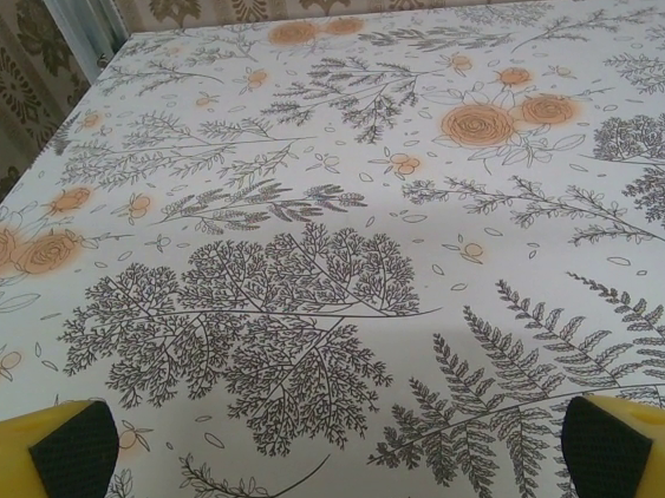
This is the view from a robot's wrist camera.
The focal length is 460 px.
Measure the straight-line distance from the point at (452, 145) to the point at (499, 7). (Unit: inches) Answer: About 6.9 in apart.
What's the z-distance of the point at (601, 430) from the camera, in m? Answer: That's 0.081 m.
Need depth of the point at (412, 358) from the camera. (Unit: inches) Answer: It's about 6.9 in away.
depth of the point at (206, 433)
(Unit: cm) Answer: It's 16.6 cm away.
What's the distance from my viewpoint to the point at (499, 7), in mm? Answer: Its depth is about 353 mm.
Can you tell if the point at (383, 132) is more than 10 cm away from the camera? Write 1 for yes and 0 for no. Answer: 1
